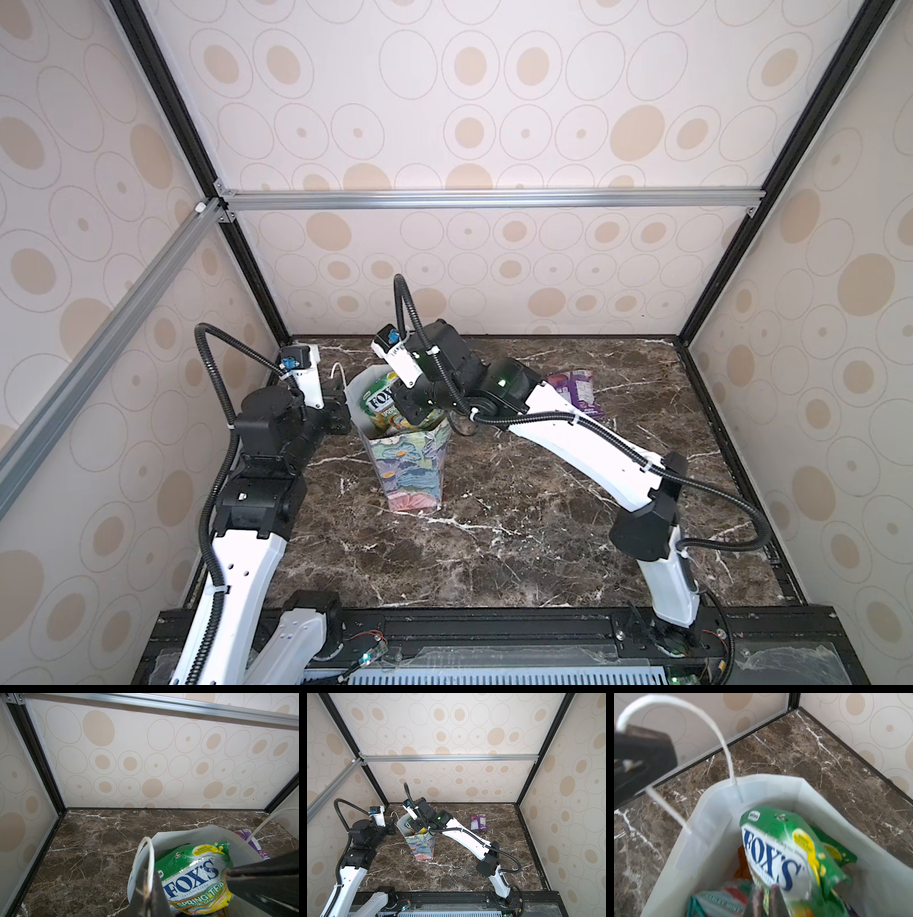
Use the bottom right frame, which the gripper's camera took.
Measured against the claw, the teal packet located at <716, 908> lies left.
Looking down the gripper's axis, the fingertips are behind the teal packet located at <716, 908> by 4.9 centimeters.
